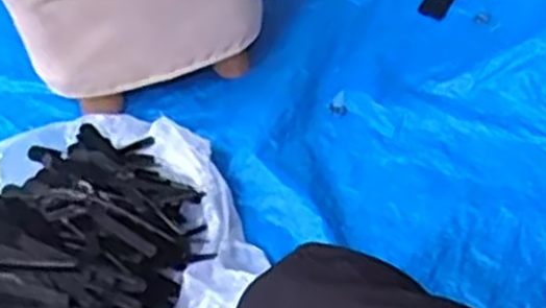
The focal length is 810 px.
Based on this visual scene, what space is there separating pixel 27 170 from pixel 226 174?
0.705ft

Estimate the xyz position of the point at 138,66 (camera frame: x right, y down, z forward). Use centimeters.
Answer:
(-14.8, -9.9, 94.6)

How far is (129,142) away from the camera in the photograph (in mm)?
944

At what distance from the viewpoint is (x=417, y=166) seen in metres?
0.94

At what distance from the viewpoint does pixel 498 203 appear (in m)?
0.90

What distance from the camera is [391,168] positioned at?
0.94 m

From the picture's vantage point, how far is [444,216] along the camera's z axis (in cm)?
90.2

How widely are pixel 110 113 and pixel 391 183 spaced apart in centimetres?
33.8

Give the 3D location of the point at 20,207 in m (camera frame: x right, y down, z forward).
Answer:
(-0.229, 0.047, 0.814)

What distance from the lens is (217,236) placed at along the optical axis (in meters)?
0.86

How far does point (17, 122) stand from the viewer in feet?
3.43

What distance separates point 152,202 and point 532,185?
1.386ft

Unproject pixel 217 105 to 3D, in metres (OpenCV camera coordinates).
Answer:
(-0.065, -0.059, 1.009)

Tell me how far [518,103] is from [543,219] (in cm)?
15.9

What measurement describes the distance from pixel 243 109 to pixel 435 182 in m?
0.24

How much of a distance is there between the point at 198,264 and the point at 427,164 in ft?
0.94

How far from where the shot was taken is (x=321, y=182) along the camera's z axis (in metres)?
0.94

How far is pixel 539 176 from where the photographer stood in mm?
922
